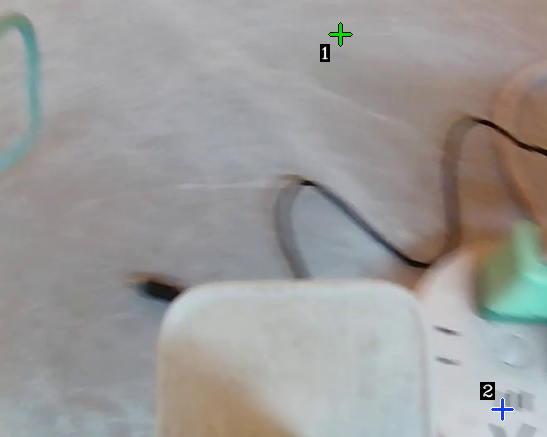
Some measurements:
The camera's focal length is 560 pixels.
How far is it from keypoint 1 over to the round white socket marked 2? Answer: 9.0 inches
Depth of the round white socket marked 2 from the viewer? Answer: 8.3 inches
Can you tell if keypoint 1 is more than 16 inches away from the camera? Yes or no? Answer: No
